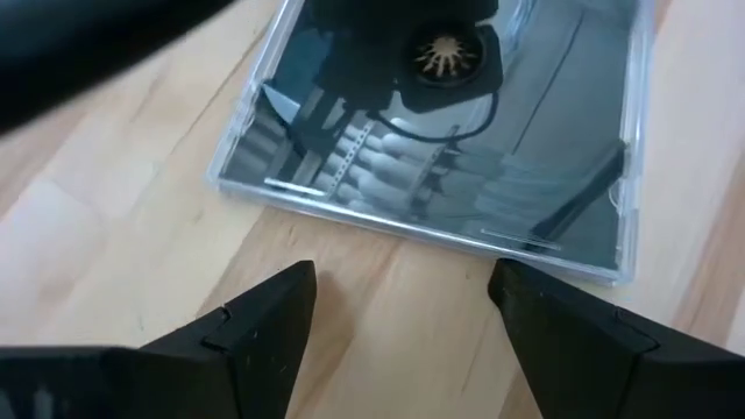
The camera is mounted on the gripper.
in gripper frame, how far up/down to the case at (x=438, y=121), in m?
0.041 m up.

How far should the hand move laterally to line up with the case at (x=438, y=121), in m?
0.010 m right.

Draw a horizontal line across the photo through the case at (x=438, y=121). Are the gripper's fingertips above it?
No.

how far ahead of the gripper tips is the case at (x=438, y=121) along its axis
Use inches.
1.1 in.

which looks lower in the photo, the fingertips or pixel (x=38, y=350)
Pixel (x=38, y=350).

